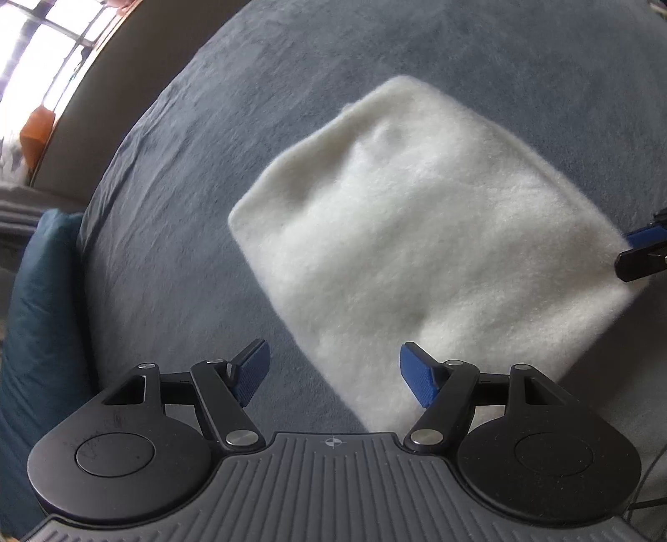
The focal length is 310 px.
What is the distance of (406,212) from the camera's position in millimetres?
248

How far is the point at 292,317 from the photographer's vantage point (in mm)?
293

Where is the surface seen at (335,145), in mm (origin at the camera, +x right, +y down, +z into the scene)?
(0, -131, 292)

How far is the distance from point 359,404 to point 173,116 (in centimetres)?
58.7

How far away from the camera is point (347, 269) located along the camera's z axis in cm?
26.8

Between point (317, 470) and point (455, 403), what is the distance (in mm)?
45

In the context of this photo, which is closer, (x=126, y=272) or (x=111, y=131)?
(x=126, y=272)

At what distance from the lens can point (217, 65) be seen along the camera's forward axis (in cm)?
45.4

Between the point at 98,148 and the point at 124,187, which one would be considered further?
the point at 98,148

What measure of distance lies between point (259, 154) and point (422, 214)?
228mm

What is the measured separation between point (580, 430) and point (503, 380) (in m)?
0.040

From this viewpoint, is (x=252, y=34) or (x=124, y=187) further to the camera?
(x=124, y=187)

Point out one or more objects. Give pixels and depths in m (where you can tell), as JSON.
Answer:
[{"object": "white fluffy garment", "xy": [417, 217], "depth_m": 0.244}, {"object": "teal pillow", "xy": [42, 292]}]

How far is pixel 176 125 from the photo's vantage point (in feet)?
1.543

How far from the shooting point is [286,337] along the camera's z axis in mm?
306

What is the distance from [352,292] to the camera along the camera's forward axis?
0.866 ft

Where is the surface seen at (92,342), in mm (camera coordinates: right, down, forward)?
(-533, 146, 517)

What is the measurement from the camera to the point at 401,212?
250 millimetres
